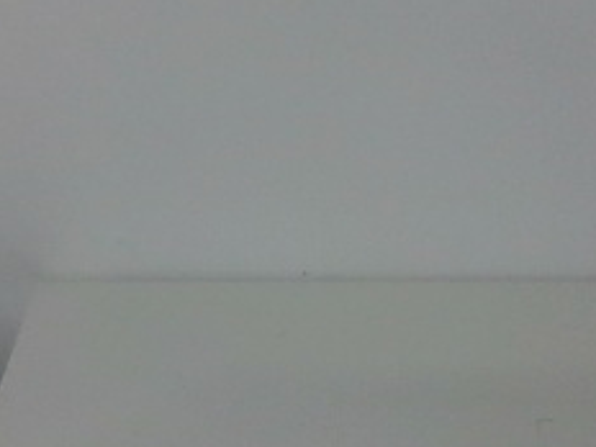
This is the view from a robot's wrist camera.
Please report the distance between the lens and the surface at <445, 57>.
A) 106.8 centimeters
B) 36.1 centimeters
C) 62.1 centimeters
C

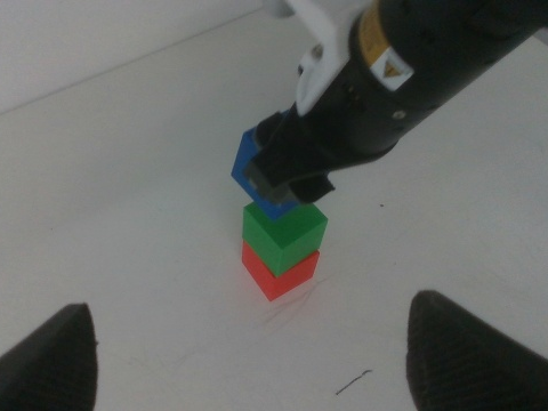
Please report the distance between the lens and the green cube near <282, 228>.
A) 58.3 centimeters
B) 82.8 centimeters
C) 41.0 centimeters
C

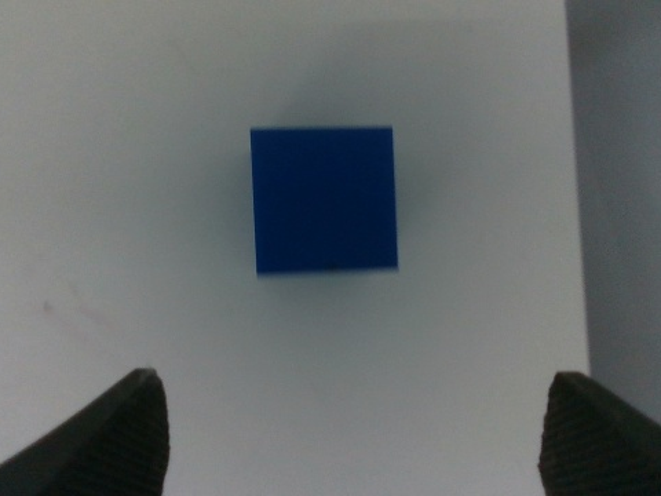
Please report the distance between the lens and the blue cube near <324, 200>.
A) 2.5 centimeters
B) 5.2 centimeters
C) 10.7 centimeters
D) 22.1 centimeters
D

